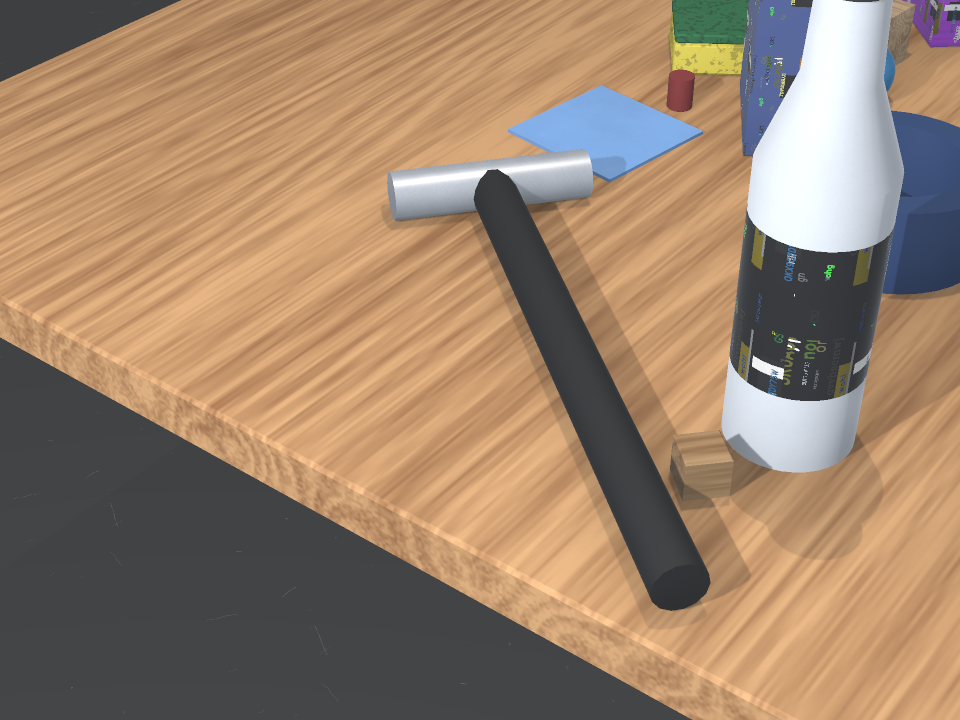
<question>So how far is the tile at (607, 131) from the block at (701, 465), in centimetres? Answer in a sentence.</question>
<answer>The straight-line distance between the tile at (607, 131) and the block at (701, 465) is 32.6 centimeters.</answer>
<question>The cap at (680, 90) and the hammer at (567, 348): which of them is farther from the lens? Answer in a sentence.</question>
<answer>Between the cap at (680, 90) and the hammer at (567, 348), the one lying at greater depth is the cap.</answer>
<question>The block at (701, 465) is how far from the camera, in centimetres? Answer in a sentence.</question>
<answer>From where the picture was taken, the block at (701, 465) is about 66.4 centimeters away.</answer>
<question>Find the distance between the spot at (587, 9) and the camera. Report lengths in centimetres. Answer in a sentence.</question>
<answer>The spot at (587, 9) lies at roughly 107.9 centimeters from the camera.</answer>
